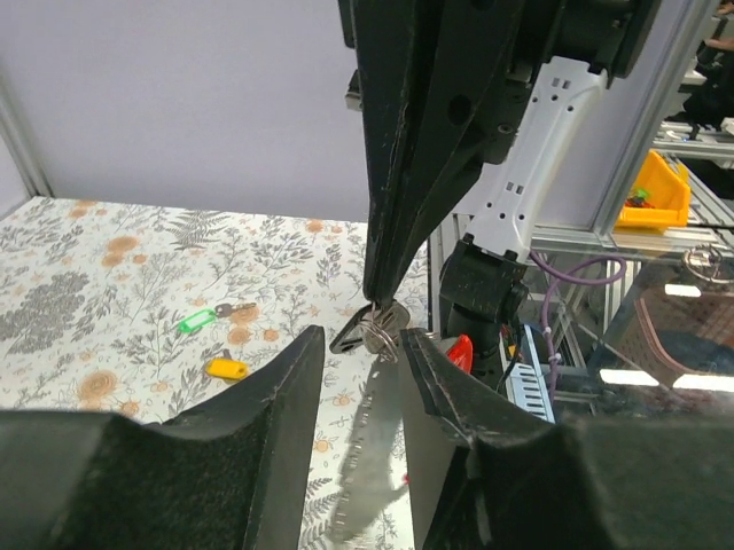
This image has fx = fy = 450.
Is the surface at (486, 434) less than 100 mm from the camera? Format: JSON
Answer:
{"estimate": true}
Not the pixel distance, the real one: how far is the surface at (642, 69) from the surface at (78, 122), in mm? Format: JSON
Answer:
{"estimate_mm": 893}
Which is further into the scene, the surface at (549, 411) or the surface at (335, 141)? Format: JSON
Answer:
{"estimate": "surface at (335, 141)"}
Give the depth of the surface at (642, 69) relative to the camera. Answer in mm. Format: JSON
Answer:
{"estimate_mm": 623}
